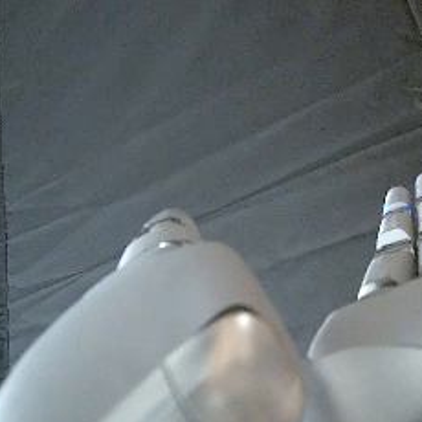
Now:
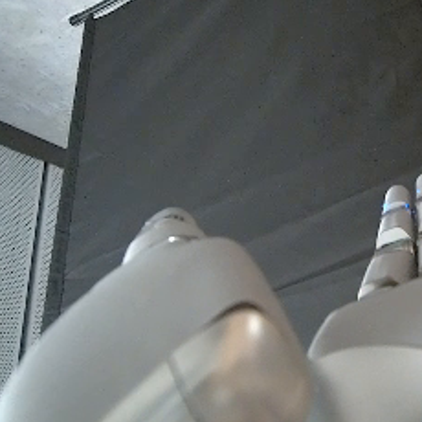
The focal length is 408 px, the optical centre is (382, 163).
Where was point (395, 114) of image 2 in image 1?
[338, 26]
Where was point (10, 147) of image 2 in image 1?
out of view
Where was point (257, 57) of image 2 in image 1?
out of view
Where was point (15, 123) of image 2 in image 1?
out of view
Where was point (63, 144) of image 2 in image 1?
out of view
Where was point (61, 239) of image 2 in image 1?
out of view
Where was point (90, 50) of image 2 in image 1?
out of view
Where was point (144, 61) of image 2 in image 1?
out of view
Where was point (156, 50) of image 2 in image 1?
out of view
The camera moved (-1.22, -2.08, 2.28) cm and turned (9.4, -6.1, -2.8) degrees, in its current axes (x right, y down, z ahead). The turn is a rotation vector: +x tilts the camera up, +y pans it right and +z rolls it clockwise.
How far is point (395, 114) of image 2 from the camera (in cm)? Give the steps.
In image 1: (338, 26)
Lens distortion: small, but non-square pixels can throw off triangulation
Estimated depth: about 65.0 cm
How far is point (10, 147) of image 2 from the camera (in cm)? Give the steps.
In image 1: out of view, so can't triangulate
Estimated depth: about 140.7 cm
